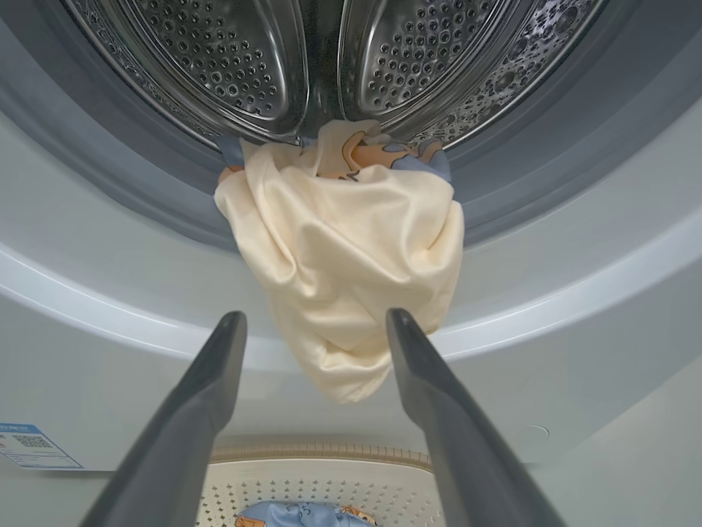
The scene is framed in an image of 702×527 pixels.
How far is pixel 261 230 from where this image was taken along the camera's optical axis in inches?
5.25

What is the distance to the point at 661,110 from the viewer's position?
143mm

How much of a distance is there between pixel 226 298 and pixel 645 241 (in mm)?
213

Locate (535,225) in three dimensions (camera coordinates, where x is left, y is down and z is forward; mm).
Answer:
(-85, -18, 176)

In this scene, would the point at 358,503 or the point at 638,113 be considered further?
the point at 358,503

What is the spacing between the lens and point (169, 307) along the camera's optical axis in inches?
7.34

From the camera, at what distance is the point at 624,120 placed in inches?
5.75

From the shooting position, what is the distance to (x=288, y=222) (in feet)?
0.43

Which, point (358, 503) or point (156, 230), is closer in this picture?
point (156, 230)

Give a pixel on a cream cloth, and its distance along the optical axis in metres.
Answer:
(339, 257), 0.133 metres

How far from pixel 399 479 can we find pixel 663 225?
23.3 cm

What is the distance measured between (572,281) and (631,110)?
3.58 inches

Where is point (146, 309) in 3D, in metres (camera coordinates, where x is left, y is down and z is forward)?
(0.112, 0.025, 0.186)

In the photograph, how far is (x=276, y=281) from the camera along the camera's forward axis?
0.436ft

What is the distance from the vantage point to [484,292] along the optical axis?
20.0cm

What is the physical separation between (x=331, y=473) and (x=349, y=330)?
0.18 metres

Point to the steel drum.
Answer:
(222, 51)

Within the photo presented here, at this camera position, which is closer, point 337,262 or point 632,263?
point 337,262

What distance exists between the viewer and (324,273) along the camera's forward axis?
0.448 ft

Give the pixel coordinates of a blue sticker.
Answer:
[21,443]
